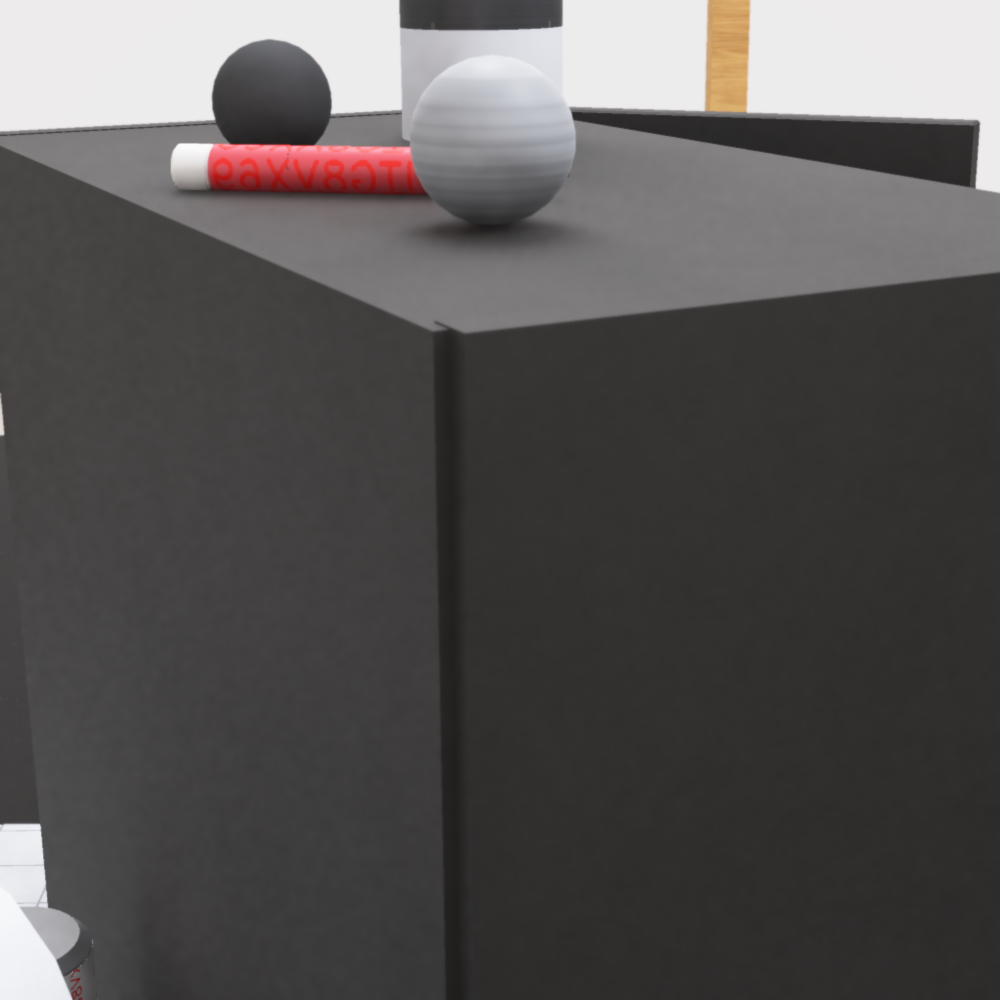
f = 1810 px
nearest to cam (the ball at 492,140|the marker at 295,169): ball
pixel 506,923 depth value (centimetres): 38.4
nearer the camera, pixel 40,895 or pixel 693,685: pixel 693,685
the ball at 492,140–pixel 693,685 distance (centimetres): 14.7
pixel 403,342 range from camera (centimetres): 36.0
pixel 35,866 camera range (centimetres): 95.4
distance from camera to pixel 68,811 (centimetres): 72.5
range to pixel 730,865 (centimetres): 40.9
